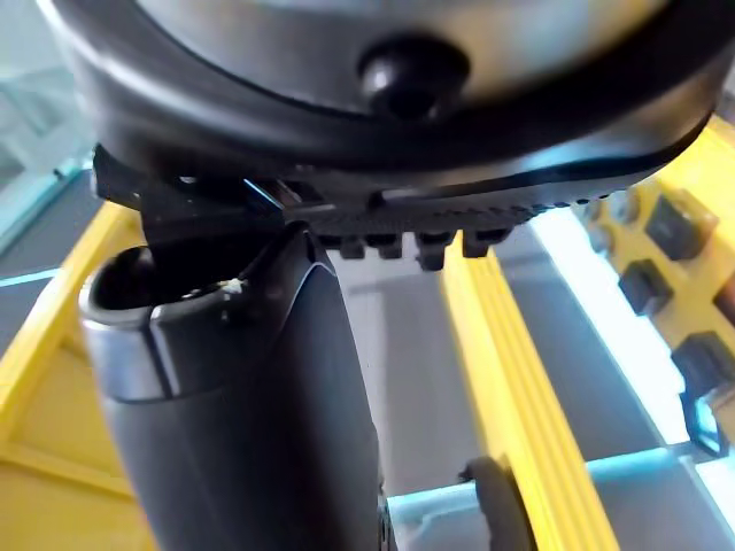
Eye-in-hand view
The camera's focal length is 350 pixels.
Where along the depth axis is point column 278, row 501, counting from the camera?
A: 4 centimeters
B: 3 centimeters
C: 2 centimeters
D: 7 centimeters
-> D
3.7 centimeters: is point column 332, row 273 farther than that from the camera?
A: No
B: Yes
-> B
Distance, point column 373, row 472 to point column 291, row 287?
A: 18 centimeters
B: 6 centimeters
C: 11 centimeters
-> B
